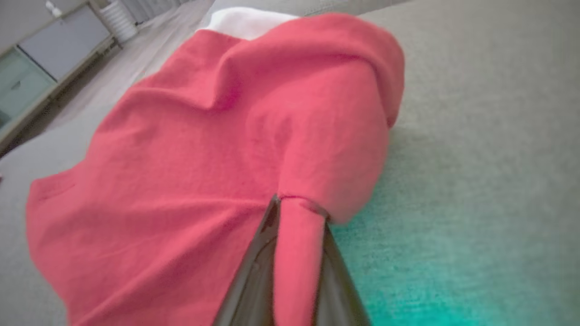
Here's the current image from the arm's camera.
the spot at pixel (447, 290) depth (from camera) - 7 centimeters
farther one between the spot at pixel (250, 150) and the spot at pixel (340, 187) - the spot at pixel (250, 150)
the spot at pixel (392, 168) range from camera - 11 centimeters
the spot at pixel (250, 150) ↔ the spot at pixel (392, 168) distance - 7 centimeters
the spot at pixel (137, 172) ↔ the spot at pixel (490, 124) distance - 16 centimeters
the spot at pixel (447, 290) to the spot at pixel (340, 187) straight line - 5 centimeters
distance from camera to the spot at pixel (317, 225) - 7 centimeters
